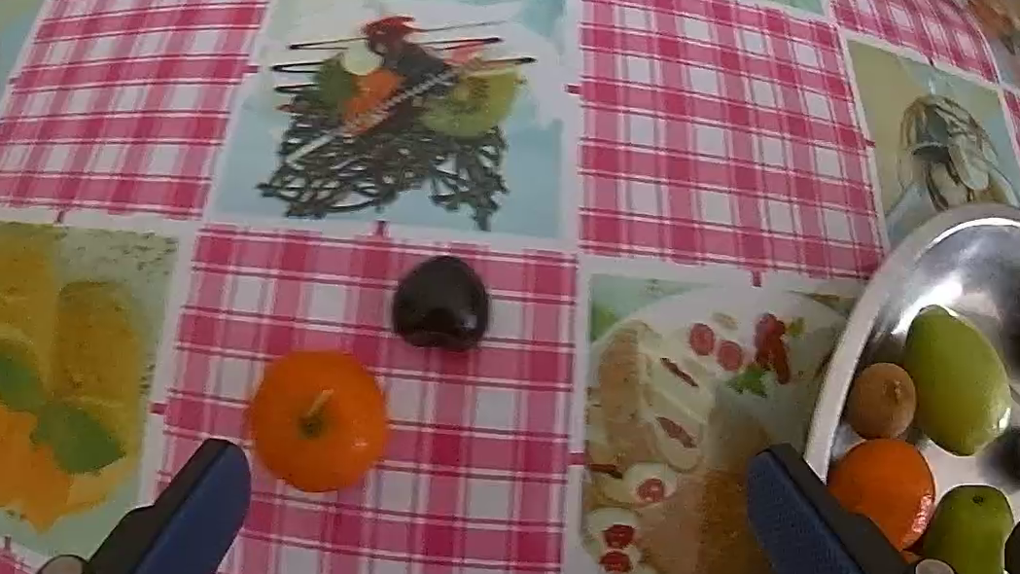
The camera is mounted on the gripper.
More than 0.6 inches wide: is that true of the loose cherry at column 439, row 304? Reply YES or NO. -> YES
Which one is closer to the lens, the loose mandarin at column 316, row 433 or the loose cherry at column 439, row 304, in this image? -> the loose mandarin
Report the point-to-point distance between the loose mandarin at column 316, row 433 and the loose cherry at column 439, row 304. A rough figure will do. -> 2 inches
